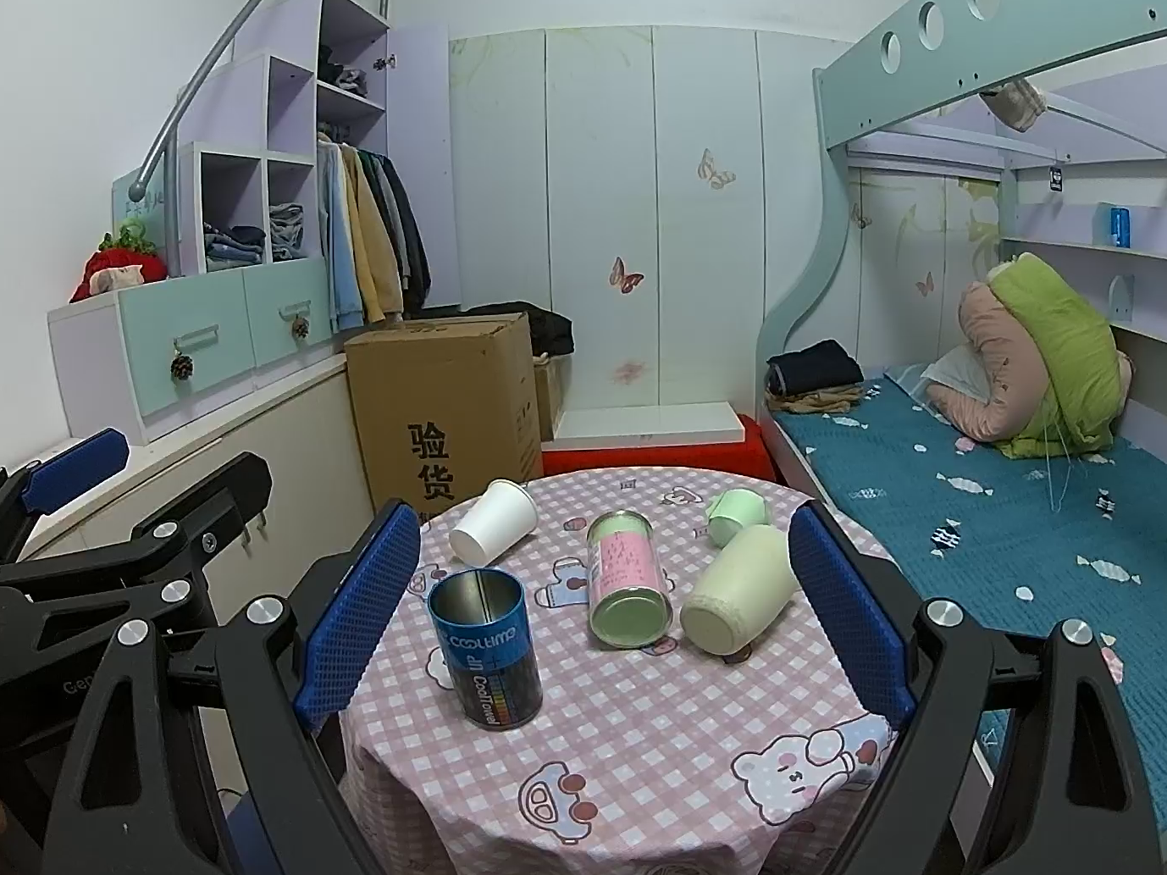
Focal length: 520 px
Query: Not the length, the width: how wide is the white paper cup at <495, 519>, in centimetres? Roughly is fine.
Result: 6
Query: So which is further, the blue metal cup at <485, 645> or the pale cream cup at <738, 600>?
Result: pale cream cup
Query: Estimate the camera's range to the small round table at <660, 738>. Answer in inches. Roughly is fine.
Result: 12
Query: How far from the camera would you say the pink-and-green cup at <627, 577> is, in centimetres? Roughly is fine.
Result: 40
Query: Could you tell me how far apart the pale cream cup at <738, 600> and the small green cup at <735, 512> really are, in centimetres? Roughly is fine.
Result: 16
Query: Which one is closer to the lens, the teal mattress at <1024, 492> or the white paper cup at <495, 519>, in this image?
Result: white paper cup
